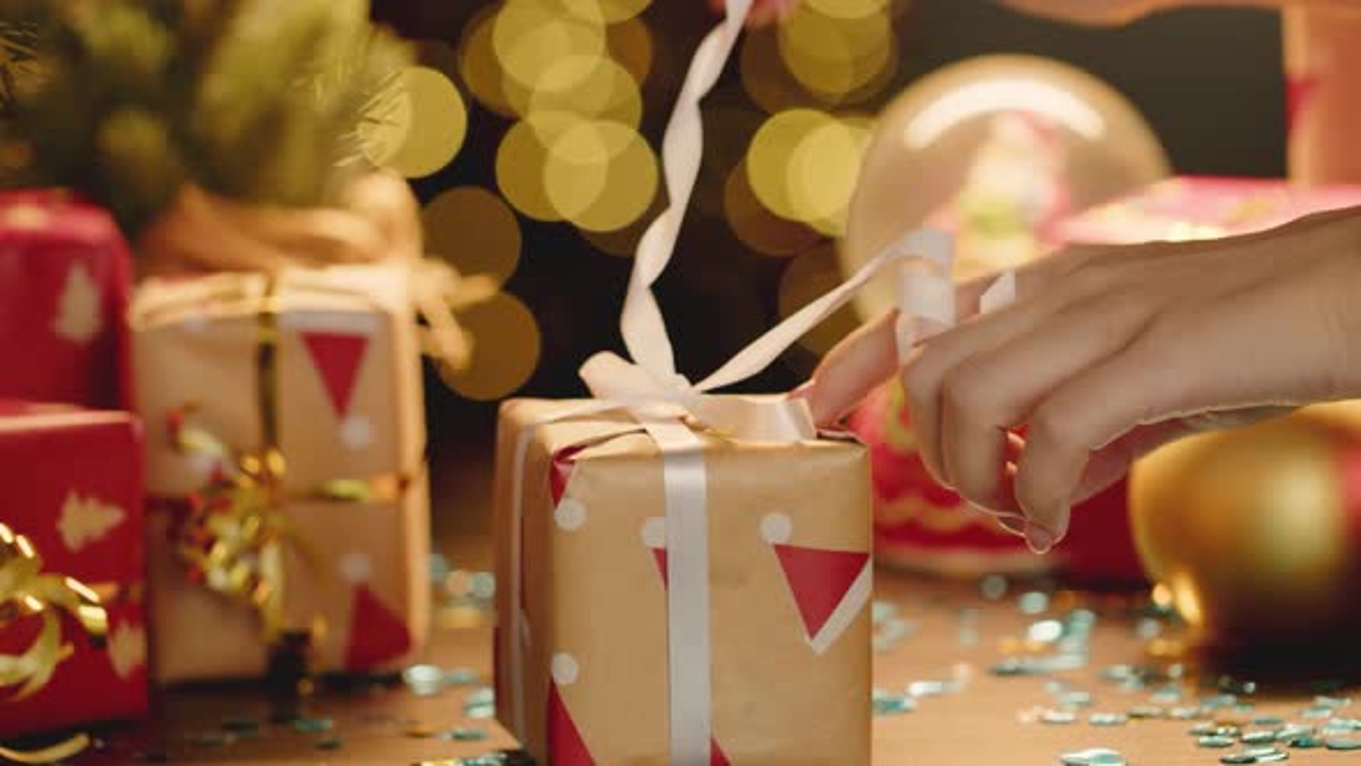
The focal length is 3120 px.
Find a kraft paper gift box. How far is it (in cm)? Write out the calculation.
Position in the image: (326, 483)
Endpoints: (280, 275), (321, 667)
Apparent size = sqrt((321 - 280)**2 + (667 - 275)**2) = 394 px
True size ~ 11.0 cm
Depth = focal length * true size / apparent size = 3120 * 11.0 / 394 = 87.1 cm
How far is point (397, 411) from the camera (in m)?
0.877
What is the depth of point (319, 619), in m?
0.870
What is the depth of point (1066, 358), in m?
0.679
